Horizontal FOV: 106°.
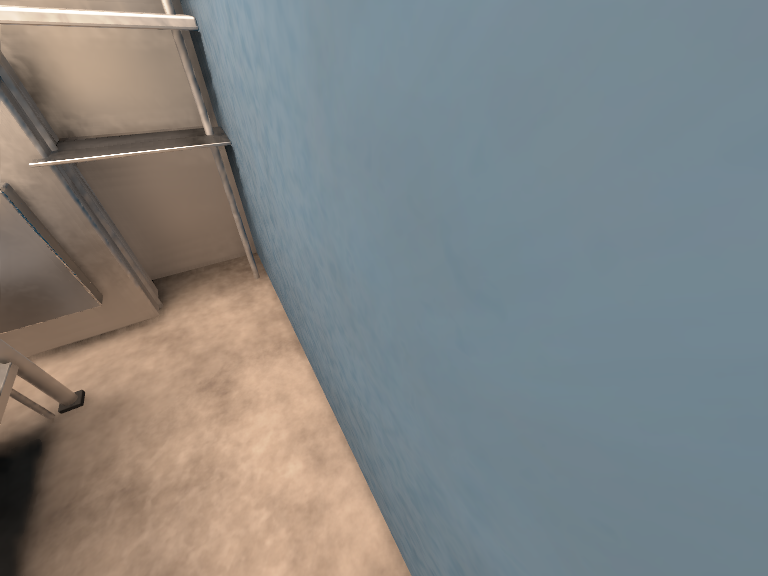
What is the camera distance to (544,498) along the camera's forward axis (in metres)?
0.256

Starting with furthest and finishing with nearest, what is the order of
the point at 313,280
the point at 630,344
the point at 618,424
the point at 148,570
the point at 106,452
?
the point at 106,452 → the point at 148,570 → the point at 313,280 → the point at 618,424 → the point at 630,344

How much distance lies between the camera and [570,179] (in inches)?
6.05

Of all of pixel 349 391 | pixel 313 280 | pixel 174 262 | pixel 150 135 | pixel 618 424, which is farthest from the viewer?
pixel 174 262

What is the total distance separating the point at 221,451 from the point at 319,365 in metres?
0.539

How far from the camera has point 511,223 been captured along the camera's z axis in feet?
0.635

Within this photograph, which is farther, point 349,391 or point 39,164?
point 39,164

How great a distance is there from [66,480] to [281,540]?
0.882m

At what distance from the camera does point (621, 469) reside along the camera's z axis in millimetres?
183

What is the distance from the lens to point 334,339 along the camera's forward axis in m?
0.805

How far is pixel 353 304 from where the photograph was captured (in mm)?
551

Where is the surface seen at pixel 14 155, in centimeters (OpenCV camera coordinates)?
(-135.7, -48.7, 107.2)

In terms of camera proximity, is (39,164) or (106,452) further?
(106,452)

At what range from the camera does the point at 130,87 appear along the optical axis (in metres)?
1.345

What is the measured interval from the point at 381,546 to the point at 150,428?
1.084 metres

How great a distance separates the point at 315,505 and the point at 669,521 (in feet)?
4.053

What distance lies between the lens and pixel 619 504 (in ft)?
0.631

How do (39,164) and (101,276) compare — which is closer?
(39,164)

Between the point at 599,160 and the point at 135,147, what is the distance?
168.7cm

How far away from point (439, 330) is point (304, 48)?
395 mm

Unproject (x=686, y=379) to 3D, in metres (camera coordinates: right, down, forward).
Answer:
(0.143, 0.043, 0.138)

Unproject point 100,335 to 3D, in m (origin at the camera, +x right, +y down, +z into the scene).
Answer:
(-1.576, 0.264, 1.623)

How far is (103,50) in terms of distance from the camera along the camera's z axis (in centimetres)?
124.1
